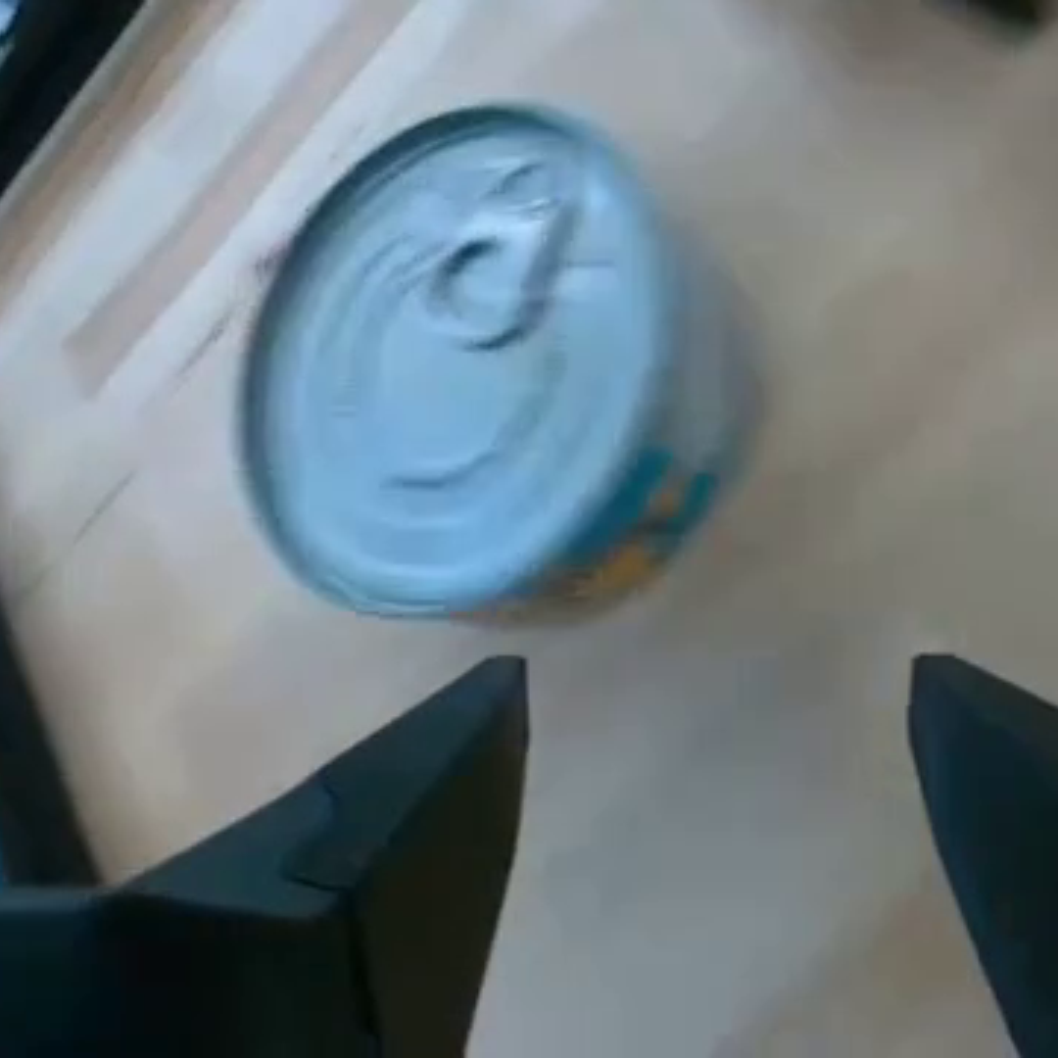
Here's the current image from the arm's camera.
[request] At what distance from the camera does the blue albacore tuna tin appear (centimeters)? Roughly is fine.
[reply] About 14 centimeters.
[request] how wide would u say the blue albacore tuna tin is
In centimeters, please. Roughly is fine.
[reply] About 8 centimeters.
